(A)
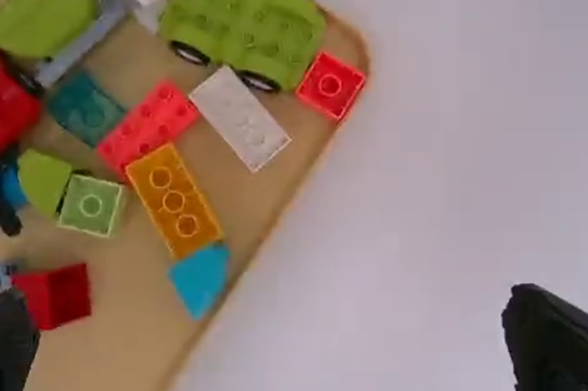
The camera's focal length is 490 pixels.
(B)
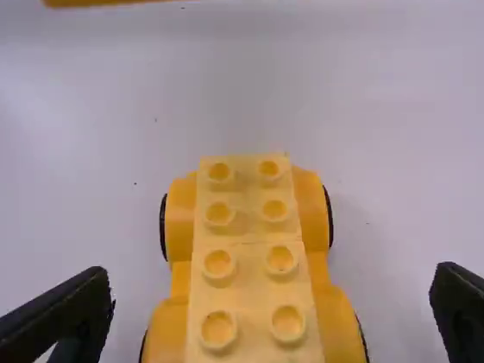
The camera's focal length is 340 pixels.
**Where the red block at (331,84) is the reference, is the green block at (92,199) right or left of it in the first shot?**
Left

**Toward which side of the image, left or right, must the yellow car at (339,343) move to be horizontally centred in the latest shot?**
Left

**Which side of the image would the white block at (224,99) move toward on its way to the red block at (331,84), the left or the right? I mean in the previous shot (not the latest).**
Right

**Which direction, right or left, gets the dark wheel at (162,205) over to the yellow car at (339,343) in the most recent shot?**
Right

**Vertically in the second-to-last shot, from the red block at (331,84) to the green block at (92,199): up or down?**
Down

